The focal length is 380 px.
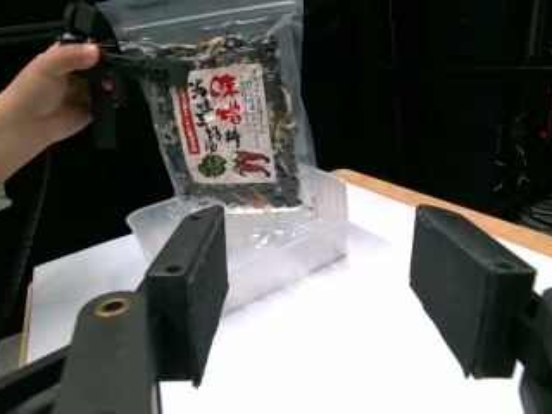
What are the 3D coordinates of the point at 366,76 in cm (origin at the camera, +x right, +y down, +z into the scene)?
(35.9, -51.6, 147.1)

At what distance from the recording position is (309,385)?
0.973ft

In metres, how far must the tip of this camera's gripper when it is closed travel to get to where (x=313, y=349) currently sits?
0.250

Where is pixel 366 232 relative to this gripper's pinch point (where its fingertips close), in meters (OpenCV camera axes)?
(0.109, 0.027, 0.387)

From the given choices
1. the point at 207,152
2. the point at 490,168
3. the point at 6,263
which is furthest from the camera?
the point at 490,168

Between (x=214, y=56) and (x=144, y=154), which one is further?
(x=144, y=154)

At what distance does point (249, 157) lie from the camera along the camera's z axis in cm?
39.8

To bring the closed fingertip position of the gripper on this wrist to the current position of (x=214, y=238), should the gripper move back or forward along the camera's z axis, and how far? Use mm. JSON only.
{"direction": "back", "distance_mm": 22}

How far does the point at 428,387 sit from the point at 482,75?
3.650 feet

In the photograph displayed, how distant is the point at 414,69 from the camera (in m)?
1.319

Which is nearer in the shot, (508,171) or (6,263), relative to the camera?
(6,263)

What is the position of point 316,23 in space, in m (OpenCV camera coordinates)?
(0.157, -0.708, 1.434)

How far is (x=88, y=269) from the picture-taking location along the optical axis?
520 millimetres

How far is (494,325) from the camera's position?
7.2cm

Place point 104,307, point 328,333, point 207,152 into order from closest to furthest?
point 104,307 < point 328,333 < point 207,152

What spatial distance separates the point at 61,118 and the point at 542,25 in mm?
1984

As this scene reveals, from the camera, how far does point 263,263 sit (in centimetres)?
38.6

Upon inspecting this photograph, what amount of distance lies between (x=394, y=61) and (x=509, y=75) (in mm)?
521

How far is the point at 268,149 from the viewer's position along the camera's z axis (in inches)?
15.33

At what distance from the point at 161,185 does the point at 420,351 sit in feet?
3.972

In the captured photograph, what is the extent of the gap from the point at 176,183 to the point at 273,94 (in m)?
0.164

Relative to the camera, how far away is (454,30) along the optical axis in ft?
4.671

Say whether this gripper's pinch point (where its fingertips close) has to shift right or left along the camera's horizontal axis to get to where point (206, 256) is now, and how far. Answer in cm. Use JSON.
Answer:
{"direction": "left", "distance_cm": 2.7}

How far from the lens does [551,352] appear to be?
0.059m

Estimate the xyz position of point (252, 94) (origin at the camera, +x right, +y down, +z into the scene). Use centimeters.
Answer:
(-2.2, -10.9, 36.4)

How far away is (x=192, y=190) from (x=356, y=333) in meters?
0.241

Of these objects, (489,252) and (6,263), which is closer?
(489,252)
